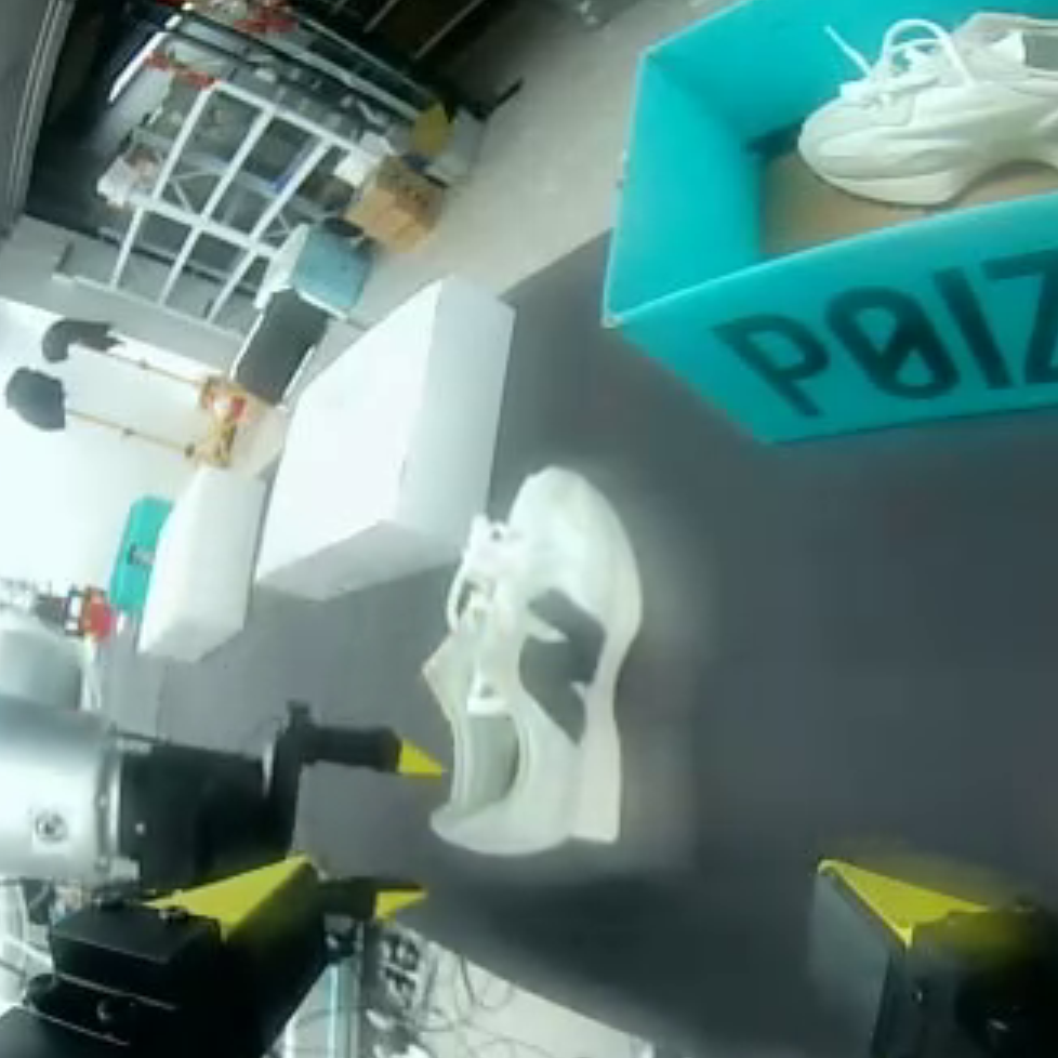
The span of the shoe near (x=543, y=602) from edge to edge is 5.0 inches.
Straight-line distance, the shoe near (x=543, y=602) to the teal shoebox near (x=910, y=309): 11.7 inches.
